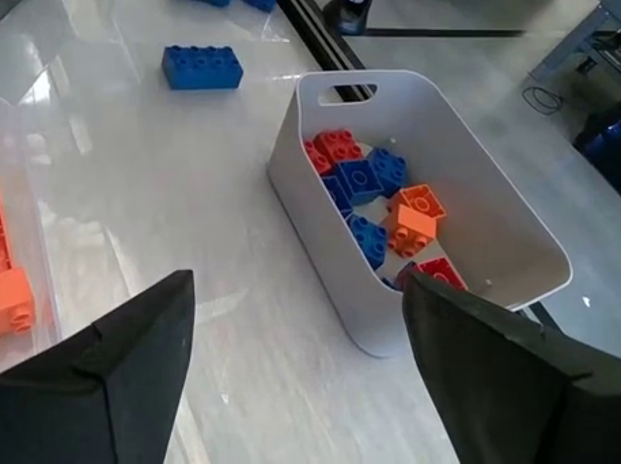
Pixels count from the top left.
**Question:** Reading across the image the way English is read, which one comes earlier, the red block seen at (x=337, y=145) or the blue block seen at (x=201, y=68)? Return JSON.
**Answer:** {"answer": "the blue block"}

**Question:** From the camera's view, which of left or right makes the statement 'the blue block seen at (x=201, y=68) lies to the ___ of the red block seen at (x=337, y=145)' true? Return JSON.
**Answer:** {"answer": "left"}

